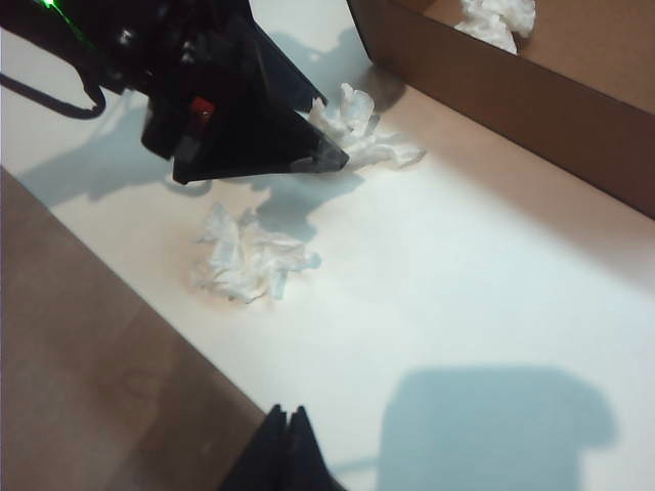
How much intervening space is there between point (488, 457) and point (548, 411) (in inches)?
1.17

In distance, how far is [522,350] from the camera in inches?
7.81

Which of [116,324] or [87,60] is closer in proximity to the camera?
[87,60]

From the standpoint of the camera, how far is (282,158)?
21.7 cm

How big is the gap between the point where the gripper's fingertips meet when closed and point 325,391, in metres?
0.130

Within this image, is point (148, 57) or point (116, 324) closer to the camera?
point (148, 57)

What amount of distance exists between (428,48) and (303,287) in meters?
0.138

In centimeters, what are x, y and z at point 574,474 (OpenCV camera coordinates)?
(9.0, 8.6, 17.4)

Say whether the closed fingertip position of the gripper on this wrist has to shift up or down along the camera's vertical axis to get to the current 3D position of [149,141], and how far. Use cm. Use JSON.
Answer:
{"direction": "up", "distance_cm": 7.2}

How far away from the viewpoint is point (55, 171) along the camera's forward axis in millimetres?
380

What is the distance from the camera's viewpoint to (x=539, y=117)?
20.7 cm

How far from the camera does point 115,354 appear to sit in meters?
1.343

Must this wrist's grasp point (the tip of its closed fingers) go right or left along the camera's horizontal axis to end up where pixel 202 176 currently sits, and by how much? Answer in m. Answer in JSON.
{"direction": "left", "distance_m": 0.049}

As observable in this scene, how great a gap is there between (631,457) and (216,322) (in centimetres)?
20.0

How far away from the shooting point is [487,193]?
23.5 centimetres

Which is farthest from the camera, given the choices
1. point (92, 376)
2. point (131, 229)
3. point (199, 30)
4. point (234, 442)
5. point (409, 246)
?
point (92, 376)

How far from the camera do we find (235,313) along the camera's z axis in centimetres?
25.9

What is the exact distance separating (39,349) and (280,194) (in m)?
1.519

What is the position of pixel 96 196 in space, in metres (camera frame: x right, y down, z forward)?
(-0.175, -0.035, 0.346)

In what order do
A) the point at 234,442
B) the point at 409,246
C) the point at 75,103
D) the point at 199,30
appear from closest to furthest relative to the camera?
the point at 199,30 → the point at 409,246 → the point at 75,103 → the point at 234,442

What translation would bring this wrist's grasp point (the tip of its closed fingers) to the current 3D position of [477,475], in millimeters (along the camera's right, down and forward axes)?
(66, 54, 89)

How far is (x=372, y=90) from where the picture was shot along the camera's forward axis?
0.960 ft

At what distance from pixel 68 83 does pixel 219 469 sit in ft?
3.100

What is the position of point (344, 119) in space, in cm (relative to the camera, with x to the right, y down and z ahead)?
(0.6, -7.0, 26.0)

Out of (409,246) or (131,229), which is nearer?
(409,246)

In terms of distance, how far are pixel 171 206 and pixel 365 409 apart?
0.622 ft

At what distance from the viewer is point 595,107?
0.176 meters
